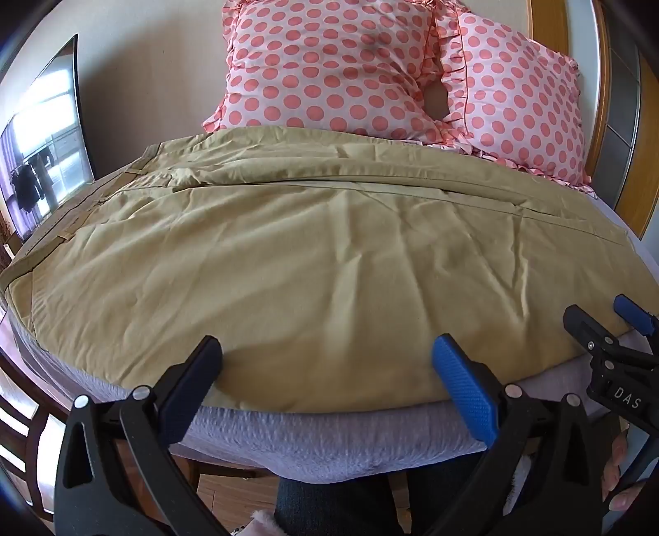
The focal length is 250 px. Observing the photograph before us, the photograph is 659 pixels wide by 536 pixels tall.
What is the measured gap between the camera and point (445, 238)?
6.95 inches

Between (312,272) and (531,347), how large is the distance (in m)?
0.138

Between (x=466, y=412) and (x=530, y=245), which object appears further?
(x=530, y=245)

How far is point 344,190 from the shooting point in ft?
0.748

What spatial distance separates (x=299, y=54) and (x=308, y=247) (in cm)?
41.1

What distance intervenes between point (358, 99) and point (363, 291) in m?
0.370

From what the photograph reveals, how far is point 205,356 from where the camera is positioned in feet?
0.293

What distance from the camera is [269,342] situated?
0.376ft

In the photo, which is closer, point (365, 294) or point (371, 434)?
point (371, 434)

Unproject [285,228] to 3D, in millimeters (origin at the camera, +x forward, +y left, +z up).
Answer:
(183, 32, 30)

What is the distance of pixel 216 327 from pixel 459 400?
11.7 centimetres

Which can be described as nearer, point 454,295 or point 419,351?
point 419,351

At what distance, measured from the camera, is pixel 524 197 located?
22.8 cm

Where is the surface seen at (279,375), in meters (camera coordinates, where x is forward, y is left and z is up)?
(0.102, 0.021, -0.046)

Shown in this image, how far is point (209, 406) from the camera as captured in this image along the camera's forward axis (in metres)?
0.088

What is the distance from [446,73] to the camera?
15.25 inches

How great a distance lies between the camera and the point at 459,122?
0.404 metres
